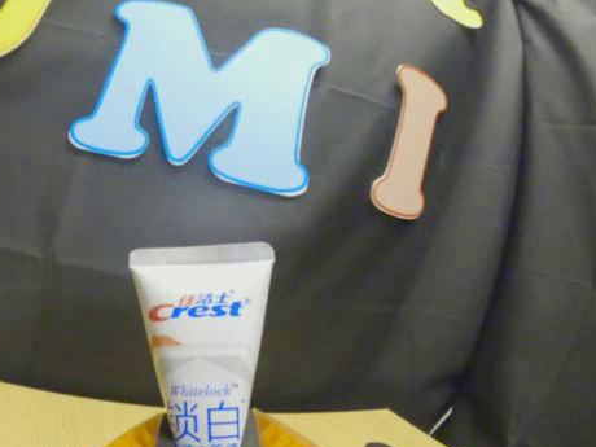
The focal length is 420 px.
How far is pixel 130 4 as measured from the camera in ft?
2.034

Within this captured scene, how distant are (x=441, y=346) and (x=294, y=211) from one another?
57.2 centimetres

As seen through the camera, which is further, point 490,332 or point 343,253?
point 490,332

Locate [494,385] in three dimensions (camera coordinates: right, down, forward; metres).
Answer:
(0.531, 0.459, 0.914)

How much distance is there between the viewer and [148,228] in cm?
64.5

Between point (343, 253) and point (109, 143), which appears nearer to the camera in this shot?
point (109, 143)

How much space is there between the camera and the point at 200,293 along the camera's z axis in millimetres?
90

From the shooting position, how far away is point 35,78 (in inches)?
21.72

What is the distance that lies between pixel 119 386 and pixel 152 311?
25.76 inches

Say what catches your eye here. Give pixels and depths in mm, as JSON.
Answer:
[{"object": "white toothpaste tube", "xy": [202, 358], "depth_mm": 94}]

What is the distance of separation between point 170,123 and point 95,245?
26.7 cm

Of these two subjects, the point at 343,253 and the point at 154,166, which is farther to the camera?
the point at 343,253

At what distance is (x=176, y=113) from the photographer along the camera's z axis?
2.193 ft

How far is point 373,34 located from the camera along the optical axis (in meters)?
0.859

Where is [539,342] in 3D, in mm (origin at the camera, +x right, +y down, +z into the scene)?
(608, 317, 853)

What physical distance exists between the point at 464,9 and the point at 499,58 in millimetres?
192

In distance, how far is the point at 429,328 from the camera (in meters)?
0.947

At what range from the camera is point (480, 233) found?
1007 mm
